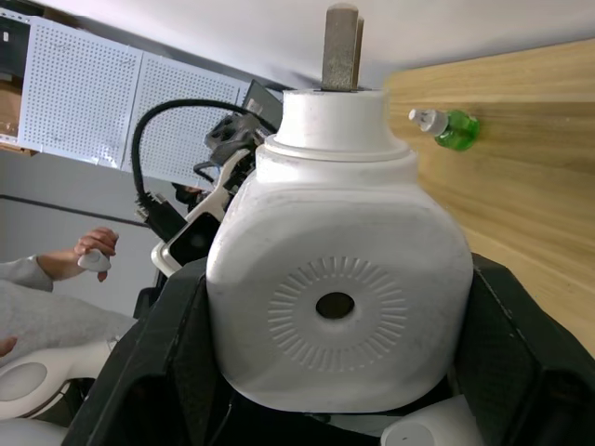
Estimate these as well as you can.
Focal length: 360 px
[INFO] the mosquito repellent heater width: 53 mm.
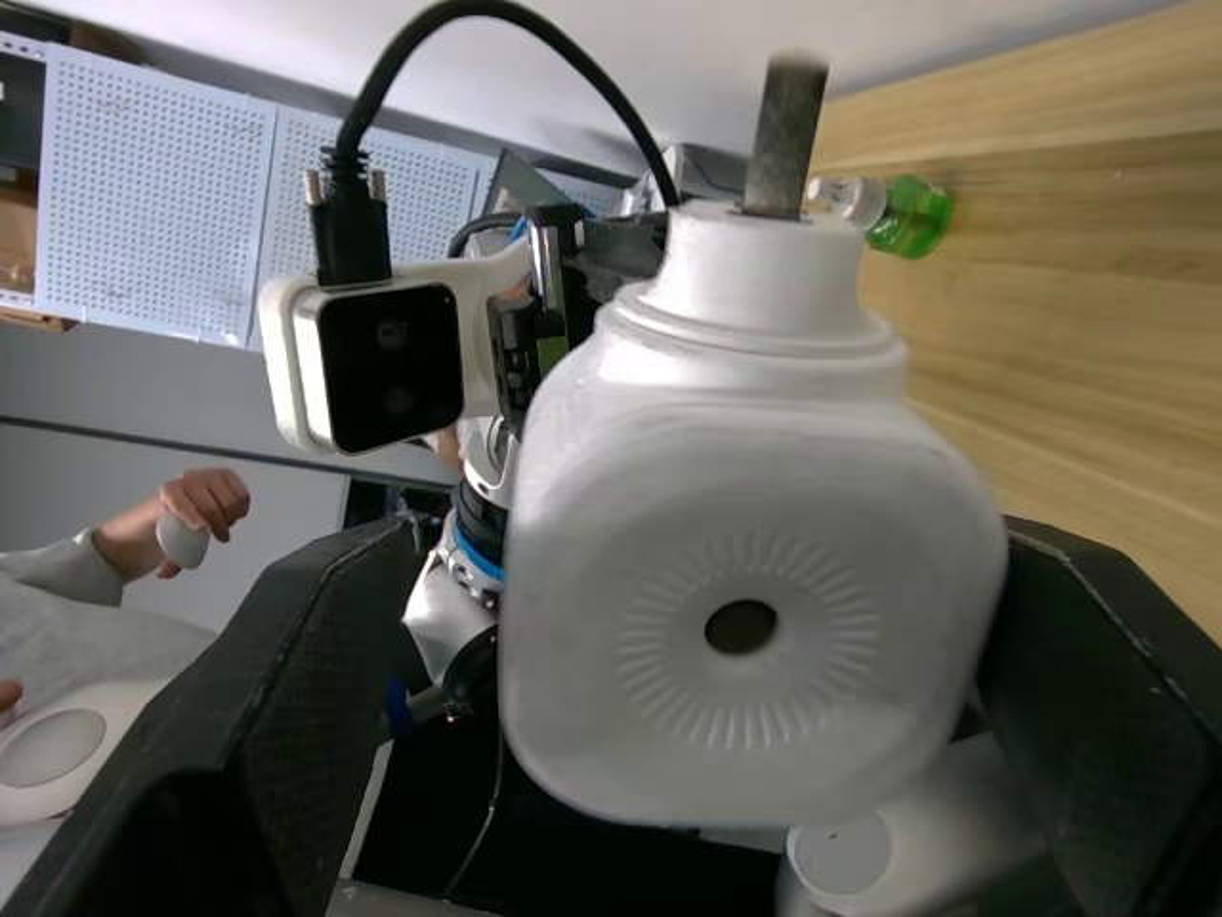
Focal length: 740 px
[INFO] the heater width: 56 mm.
